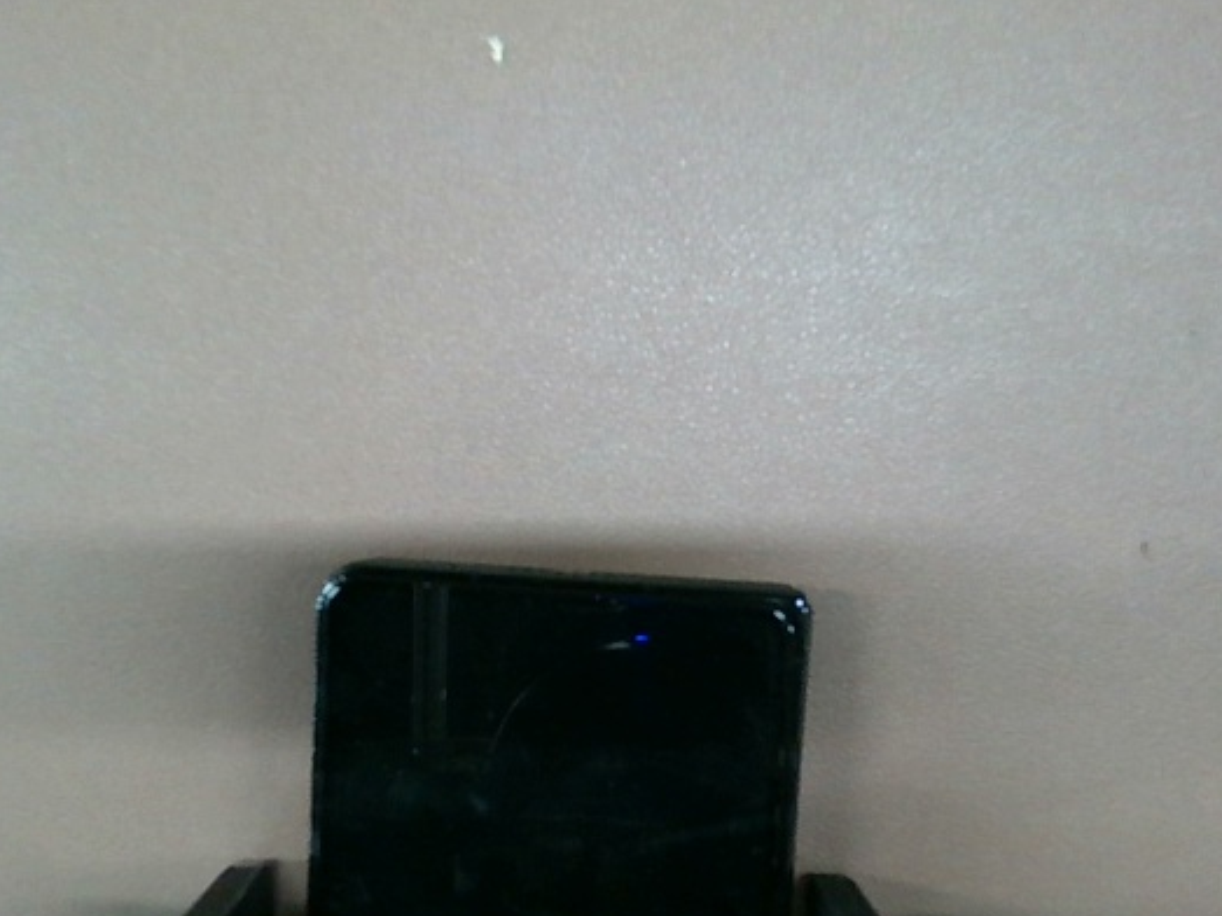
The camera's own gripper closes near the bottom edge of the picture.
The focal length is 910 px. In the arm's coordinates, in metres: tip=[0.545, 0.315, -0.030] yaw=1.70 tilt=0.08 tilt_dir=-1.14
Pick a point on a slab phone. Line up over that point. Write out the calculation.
Slab phone: pixel (557, 830)
Where the gripper would land: (541, 890)
Error right in the image ≈ 0.007 m
Error up in the image ≈ 0.025 m
Image right, in the arm's axes = (cos(yaw), sin(yaw)) = (cos(1.70), sin(1.70)) = (-0.129, 0.992)
Image up, in the arm's axes = (-sin(yaw), cos(yaw)) = (-0.992, -0.129)
Move = error right × image right + error up × image up = 0.007 × (-0.129, 0.992) + 0.025 × (-0.992, -0.129) = (-0.026, 0.004) m
Goal = tip + move = (0.545, 0.315) + (-0.026, 0.004) = (0.519, 0.319) m
Length of the move = √((-0.026)² + 0.004²) = 0.026 m
Lined up to begin with (within 0.02 m)? 0.026 ≥ 0.02, so no
